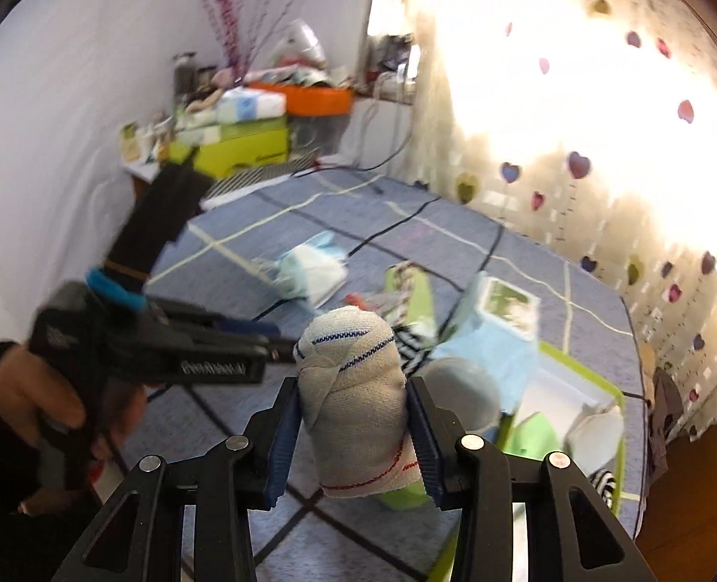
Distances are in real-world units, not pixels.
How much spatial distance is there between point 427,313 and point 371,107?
2.284ft

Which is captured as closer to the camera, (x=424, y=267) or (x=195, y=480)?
(x=195, y=480)

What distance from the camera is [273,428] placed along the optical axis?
8.3cm

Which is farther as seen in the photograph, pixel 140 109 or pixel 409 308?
pixel 140 109

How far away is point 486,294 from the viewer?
11.35 inches

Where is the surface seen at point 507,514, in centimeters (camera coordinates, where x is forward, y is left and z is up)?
(4.5, -3.3, -4.7)

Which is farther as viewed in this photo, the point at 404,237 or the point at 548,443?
the point at 404,237

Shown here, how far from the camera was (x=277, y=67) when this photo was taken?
0.65m

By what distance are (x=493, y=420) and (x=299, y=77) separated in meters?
0.82

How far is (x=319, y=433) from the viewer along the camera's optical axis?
0.343 ft

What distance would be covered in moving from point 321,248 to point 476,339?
221 mm

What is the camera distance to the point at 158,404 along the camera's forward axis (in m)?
0.21

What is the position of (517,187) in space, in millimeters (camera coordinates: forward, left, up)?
(569, -350, 232)

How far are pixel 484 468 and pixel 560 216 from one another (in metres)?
0.73

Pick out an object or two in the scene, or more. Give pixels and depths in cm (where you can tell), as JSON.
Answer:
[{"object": "green box", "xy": [582, 405], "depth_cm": 26.7}, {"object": "rolled beige cloth", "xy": [357, 400], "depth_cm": 10.1}, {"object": "blue bed cover", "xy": [264, 400]}]

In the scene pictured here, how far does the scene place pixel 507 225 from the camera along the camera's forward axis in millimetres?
615

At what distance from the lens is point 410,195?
63.5cm

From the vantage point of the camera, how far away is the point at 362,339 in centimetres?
11.5
